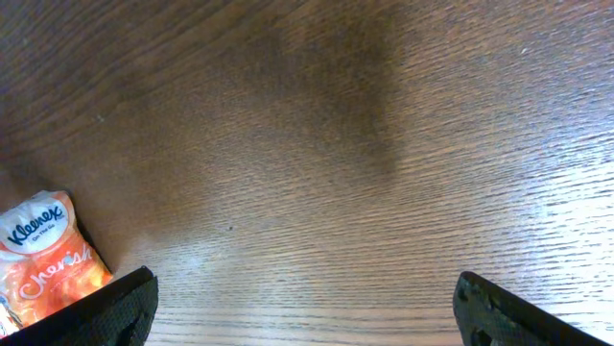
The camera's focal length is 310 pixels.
Lateral shift needed to align the end effector with the orange Kleenex pack at (48, 259)? Tell me briefly.
=> Best guess: 15.3 centimetres left.
Estimate how much forward motion is left before the fingertips draw even with the orange Kleenex pack at (48, 259). Tell me briefly.
=> Approx. 7.2 centimetres.
